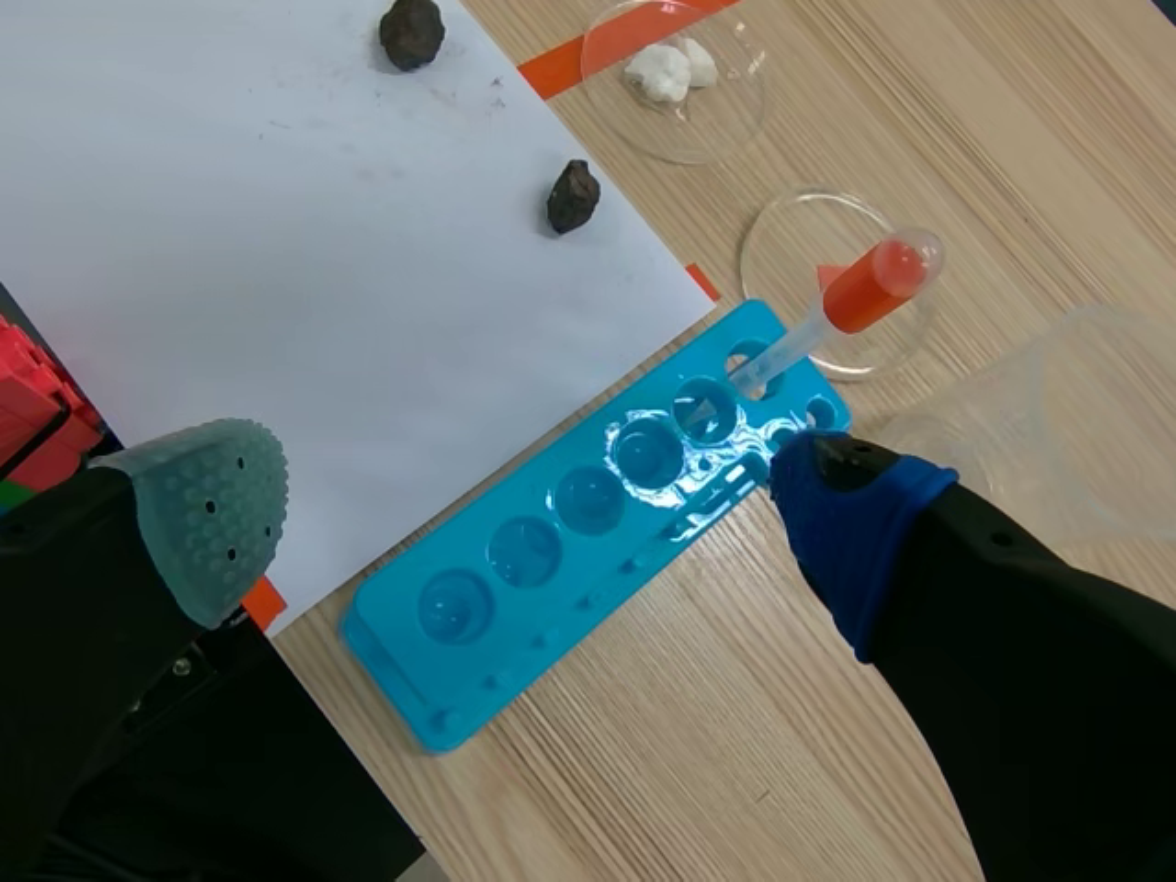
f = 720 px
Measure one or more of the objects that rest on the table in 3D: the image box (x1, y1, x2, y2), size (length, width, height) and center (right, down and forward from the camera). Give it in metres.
- blue plastic test tube rack: [344, 301, 851, 752]; [0.156, 0.050, 0.074]; [0.000, 0.027, 0.233] m

